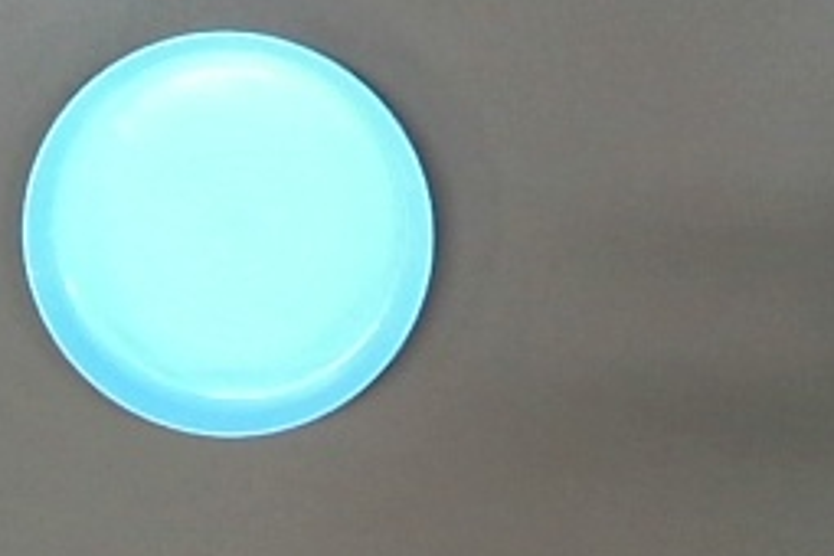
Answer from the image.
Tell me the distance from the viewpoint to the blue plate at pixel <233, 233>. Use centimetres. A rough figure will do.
59 cm
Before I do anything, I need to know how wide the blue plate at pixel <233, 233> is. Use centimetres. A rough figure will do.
19 cm
